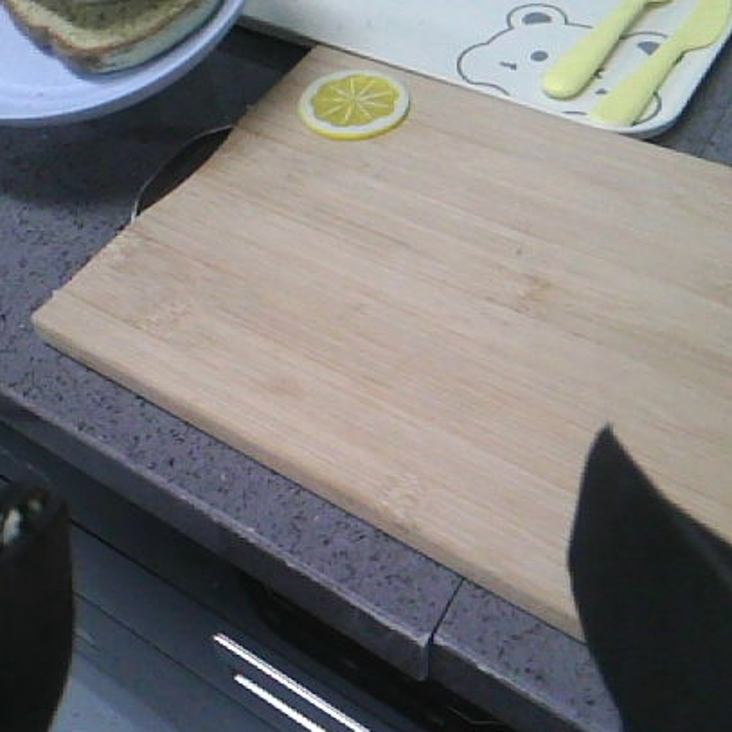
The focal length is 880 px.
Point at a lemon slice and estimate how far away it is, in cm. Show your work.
Pixel: (348, 105)
Opposite edges: (299, 105), (409, 105)
Apparent span = 409 - 299 = 110 px
Physical span ~ 5.8 cm
Depth = focal length * physical span / apparent span = 880 * 5.8 / 110 = 46.4 cm
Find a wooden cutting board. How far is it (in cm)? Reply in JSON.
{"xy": [412, 315], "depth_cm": 37.9}
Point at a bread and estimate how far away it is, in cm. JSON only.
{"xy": [105, 36], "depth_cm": 43.8}
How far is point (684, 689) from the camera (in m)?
0.086
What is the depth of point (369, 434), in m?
0.343
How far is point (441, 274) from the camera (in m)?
0.392
